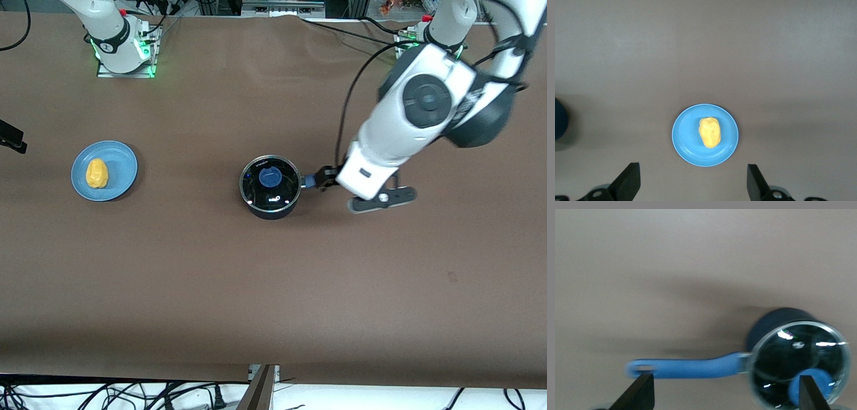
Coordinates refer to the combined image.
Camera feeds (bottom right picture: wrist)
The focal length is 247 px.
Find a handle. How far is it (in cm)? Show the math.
Location: (684, 367)
Endpoints: (625, 372), (746, 363)
Size in pixels = √((746 - 625)² + (372 - 363)²) = 121 px
Real size ≈ 17.7 cm
Depth = focal length · real size / size in pixels = 247 · 17.7 / 121 = 36.1 cm
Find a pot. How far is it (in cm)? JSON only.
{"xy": [774, 321], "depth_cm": 41.0}
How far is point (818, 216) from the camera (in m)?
0.43
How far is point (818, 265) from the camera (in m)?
0.45
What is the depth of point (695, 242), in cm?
41.8
